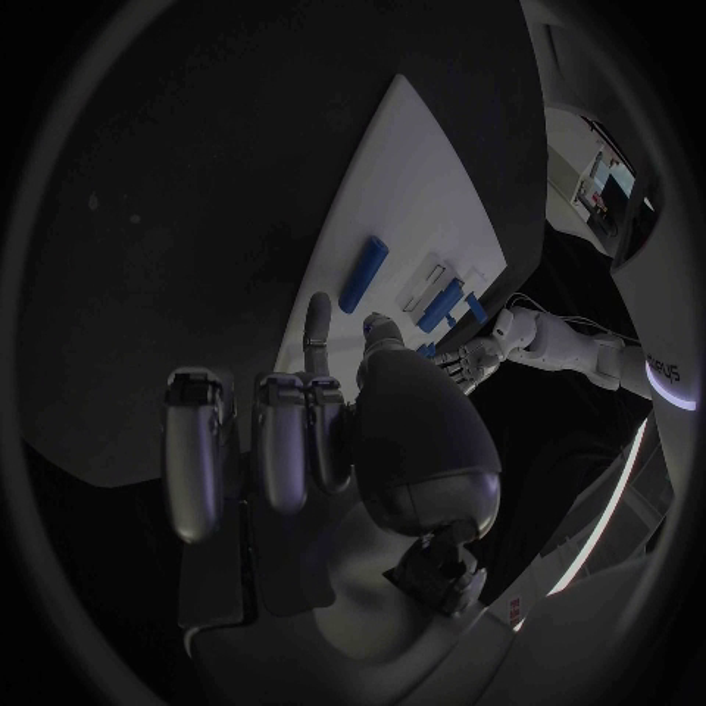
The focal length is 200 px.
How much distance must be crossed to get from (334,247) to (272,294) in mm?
49

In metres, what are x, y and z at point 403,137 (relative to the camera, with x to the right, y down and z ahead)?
(0.031, -0.094, 0.082)

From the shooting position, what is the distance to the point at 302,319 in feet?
0.514

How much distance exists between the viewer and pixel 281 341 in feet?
0.555

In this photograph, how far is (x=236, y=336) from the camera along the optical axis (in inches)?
5.37

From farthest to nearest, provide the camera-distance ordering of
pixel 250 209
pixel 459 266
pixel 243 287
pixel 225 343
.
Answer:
pixel 459 266, pixel 225 343, pixel 243 287, pixel 250 209

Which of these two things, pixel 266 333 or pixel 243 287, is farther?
pixel 266 333

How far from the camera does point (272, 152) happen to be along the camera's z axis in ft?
0.220

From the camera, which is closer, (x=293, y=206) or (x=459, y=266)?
(x=293, y=206)

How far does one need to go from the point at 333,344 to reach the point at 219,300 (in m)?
0.115

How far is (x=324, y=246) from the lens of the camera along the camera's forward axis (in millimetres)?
116

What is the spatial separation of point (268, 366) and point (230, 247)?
112mm

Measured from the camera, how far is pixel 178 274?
0.268 ft

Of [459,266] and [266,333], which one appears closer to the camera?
[266,333]

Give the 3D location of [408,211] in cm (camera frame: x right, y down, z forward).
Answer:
(4.3, -8.0, 12.3)

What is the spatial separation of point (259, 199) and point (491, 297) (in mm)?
551

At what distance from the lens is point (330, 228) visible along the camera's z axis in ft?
0.354

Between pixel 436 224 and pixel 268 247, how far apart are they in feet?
0.438

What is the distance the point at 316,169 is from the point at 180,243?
75 mm

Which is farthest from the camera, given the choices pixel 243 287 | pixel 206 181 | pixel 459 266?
pixel 459 266

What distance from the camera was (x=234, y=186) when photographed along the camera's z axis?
7.0cm

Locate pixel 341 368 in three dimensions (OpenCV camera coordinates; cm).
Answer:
(-0.7, 1.5, 23.8)

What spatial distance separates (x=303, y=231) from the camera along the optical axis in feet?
0.346
